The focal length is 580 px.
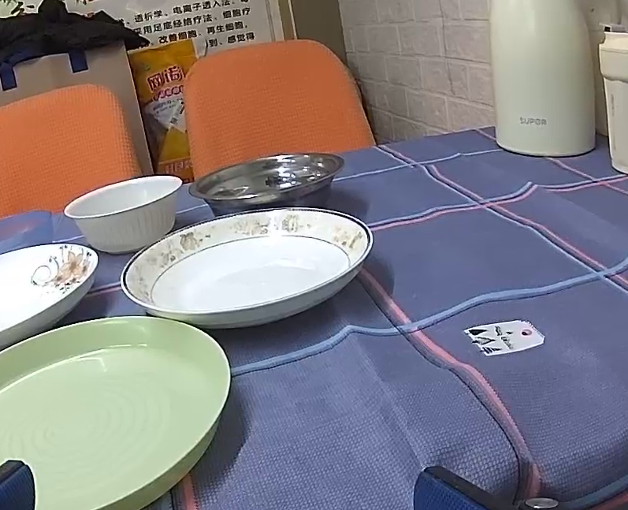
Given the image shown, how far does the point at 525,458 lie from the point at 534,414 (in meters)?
0.033

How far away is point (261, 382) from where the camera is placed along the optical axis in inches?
12.21

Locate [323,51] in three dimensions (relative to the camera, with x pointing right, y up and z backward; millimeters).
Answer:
(29, 434, -1208)

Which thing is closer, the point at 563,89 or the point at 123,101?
the point at 563,89

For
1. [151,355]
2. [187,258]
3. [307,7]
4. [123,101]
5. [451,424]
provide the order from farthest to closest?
[307,7]
[123,101]
[187,258]
[151,355]
[451,424]

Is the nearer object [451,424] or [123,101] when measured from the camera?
[451,424]

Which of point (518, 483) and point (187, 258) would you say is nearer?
point (518, 483)

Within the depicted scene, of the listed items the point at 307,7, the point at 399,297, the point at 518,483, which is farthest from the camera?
the point at 307,7

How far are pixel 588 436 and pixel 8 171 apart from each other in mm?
1113

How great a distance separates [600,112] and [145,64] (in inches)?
44.87

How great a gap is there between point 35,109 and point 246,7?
0.713 meters

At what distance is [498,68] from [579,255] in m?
0.349

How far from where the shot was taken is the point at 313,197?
513mm

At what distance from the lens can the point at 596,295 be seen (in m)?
0.352

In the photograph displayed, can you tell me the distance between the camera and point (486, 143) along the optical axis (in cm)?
73.8

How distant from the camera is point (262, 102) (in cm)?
116.6

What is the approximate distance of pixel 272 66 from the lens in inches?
46.23

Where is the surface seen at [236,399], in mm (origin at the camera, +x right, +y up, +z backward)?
(-40, -75, -298)

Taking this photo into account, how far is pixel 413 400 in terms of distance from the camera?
0.267m

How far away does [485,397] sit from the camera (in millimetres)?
263

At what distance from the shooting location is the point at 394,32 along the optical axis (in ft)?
4.180

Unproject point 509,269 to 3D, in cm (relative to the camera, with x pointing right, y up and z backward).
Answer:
(13.8, -0.8, -40.0)

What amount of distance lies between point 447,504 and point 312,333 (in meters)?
0.241
